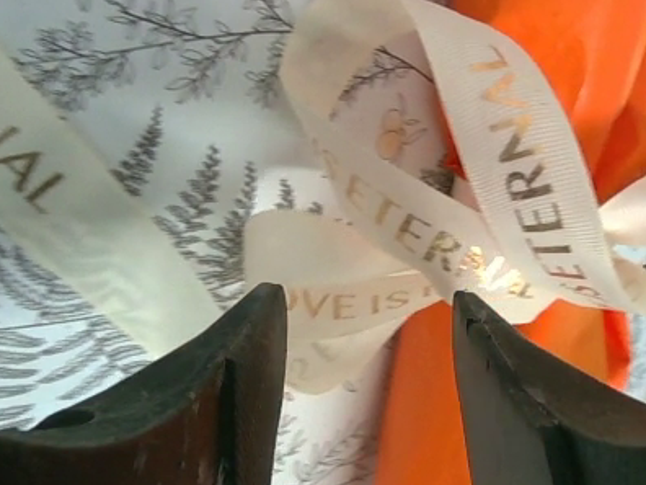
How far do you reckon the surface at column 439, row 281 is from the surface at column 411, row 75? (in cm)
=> 7.1cm.
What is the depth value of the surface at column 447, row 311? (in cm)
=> 21.1cm.
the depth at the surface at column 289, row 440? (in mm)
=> 224mm.
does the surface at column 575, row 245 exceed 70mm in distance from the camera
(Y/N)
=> Y.
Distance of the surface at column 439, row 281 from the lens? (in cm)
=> 16.4cm.
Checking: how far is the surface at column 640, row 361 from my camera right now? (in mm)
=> 425mm.
